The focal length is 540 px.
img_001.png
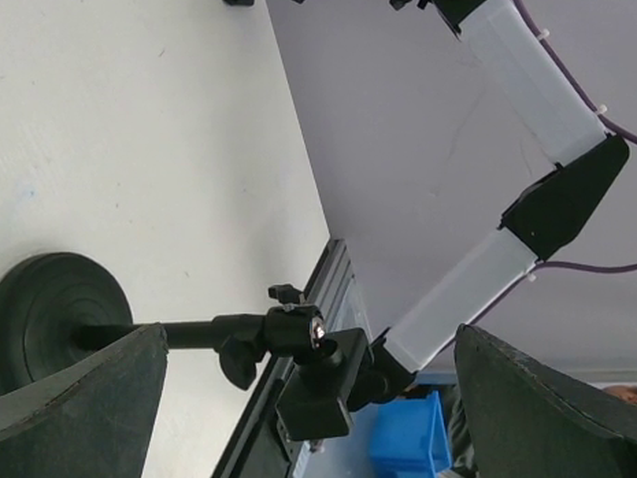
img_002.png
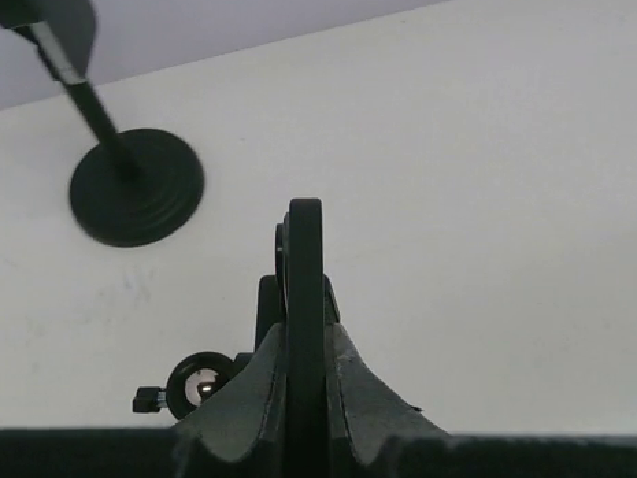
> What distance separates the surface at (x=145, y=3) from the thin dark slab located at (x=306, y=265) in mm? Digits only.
439
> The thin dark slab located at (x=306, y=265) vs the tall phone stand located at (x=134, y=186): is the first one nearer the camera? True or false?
true
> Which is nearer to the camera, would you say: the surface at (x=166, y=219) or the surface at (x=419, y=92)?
surface at (x=166, y=219)
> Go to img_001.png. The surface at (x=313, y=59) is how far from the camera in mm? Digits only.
797
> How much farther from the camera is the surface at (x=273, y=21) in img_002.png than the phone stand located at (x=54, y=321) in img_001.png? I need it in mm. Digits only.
199
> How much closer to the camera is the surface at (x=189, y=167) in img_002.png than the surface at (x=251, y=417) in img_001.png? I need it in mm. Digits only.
125
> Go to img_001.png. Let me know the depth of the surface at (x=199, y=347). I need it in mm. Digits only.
286
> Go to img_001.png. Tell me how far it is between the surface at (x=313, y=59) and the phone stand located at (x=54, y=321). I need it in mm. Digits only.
588
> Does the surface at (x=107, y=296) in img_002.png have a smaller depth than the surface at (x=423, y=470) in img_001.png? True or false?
true
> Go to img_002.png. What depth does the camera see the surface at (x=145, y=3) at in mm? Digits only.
473
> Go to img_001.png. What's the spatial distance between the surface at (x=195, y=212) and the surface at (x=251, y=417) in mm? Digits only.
228
